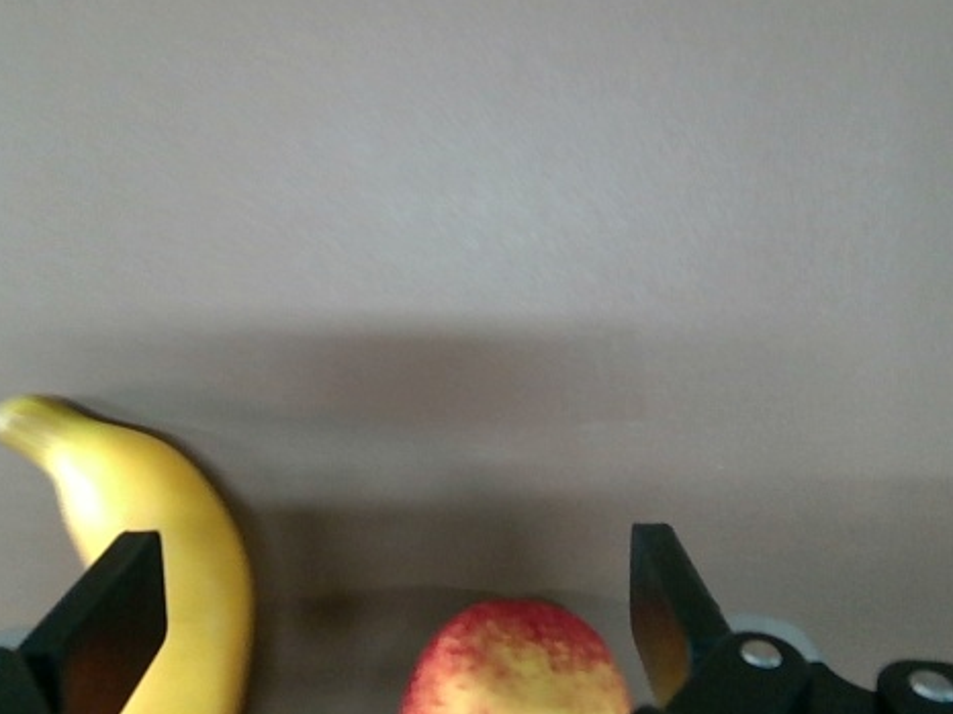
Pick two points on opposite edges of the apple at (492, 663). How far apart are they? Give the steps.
Physical size ≈ 5.5 cm
Endpoints: (418, 663), (614, 663)
Size in the image = 614 - 418 = 196 px
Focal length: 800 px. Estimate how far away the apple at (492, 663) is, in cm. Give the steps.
Distance = focal length · physical size / size in the image = 800 · 5.5 / 196 = 22.4 cm
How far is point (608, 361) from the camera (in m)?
0.252
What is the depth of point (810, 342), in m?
0.252
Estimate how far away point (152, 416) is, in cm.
25.1
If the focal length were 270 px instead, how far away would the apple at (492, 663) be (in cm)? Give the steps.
Distance = focal length · physical size / size in the image = 270 · 5.5 / 196 = 7.6 cm
